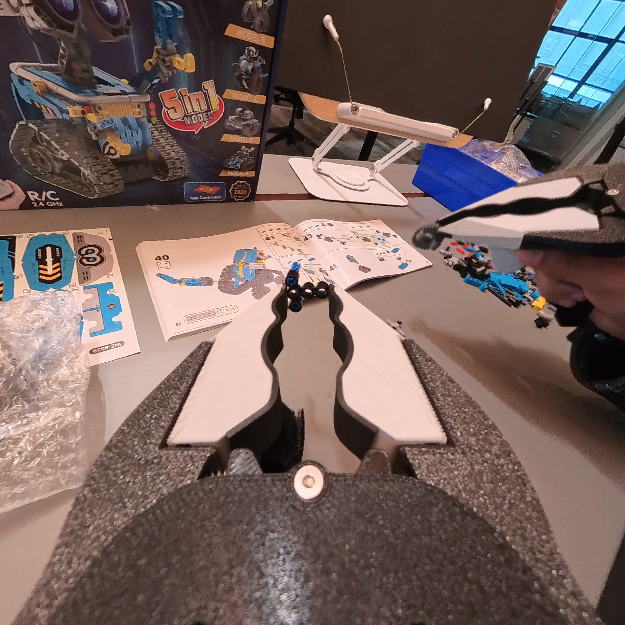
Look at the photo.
Report the depth value at the spot at pixel (589, 383).
Answer:
26.0cm
Camera distance of the spot at pixel (273, 188)?
Answer:
43.6cm
Camera-wise, the spot at pixel (213, 375) or the spot at pixel (586, 139), which is closer?
Answer:
the spot at pixel (213, 375)
How far does the camera sit from the spot at pixel (272, 11)?
Answer:
23.8cm
From the spot at pixel (586, 139), how far is the spot at pixel (273, 188)?
Answer:
683.1cm
What's the distance to the spot at pixel (553, 515) from the camera position?
Answer:
19.9cm
In this photo, does the spot at pixel (106, 231) lie less than 10cm from the point the shot was taken from?
Answer:
nope
